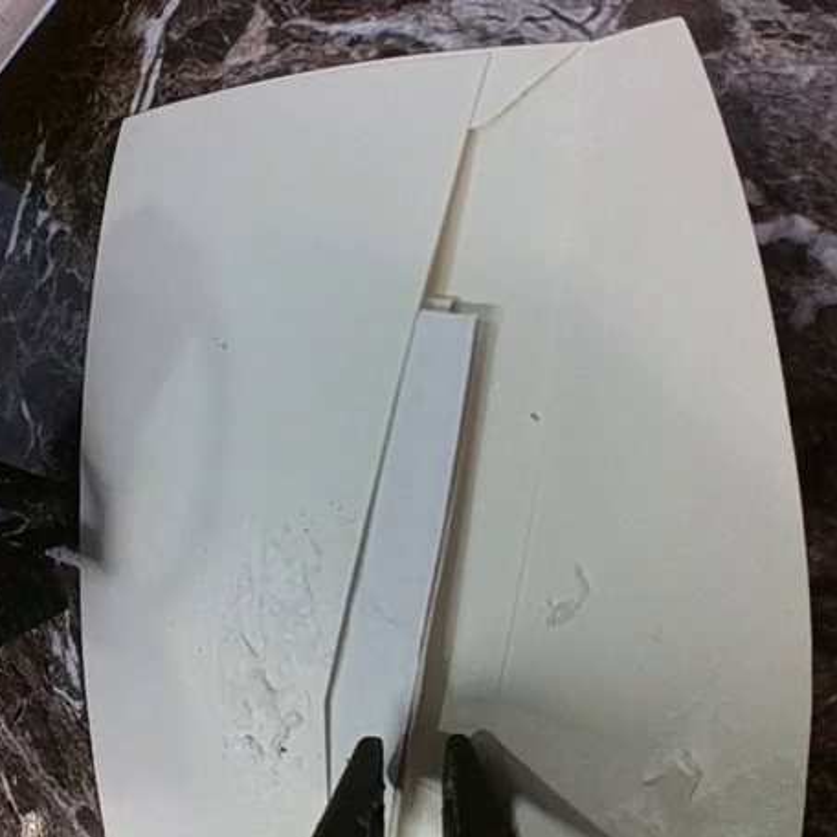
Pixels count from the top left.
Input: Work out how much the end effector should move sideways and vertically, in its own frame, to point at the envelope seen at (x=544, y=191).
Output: Right 1.9 cm, then up 8.3 cm.
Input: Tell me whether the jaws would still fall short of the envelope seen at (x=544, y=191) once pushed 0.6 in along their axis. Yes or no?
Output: Yes.
